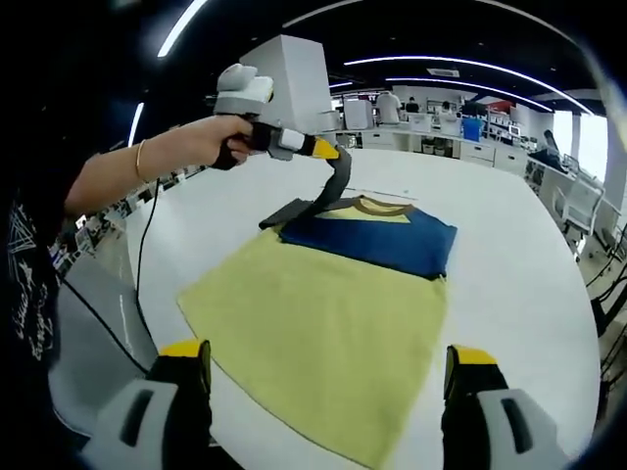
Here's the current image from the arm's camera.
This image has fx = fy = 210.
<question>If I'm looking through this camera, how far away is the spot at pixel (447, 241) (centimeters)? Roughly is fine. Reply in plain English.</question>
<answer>I'd say 30cm.</answer>
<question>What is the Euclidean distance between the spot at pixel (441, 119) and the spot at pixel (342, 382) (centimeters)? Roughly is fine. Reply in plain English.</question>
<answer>Straight line: 234cm.</answer>
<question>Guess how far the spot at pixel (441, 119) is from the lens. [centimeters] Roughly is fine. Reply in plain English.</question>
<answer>It's 155cm away.</answer>
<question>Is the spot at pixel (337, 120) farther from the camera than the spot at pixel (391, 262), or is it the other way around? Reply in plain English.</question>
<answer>The spot at pixel (337, 120), by depth.</answer>
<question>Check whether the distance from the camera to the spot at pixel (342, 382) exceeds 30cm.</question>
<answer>No</answer>
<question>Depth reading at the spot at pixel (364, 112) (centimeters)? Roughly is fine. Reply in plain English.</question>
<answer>The camera is 181cm from the spot at pixel (364, 112).</answer>
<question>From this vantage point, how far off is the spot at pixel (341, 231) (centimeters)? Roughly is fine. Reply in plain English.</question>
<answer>The spot at pixel (341, 231) sits about 37cm away.</answer>
